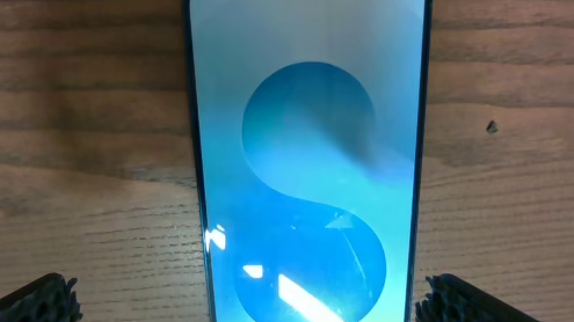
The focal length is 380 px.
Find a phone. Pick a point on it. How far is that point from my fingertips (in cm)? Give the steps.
Where the fingertips would meet: pixel (242, 296), depth ≈ 9.5 cm
Phone: pixel (309, 35), depth ≈ 11.5 cm
Forward = object depth - fingertip depth = 11.5 - 9.5 = 2.0 cm
Right of the fingertips ≈ 2.0 cm
Down from the fingertips ≈ -7.3 cm
Total distance = √(forward² + right² + down²) = √(2.0² + 2.0² + (-7.3)²) = 7.8 cm
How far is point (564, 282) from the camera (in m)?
0.150
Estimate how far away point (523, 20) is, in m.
0.123
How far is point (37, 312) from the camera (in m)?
0.077
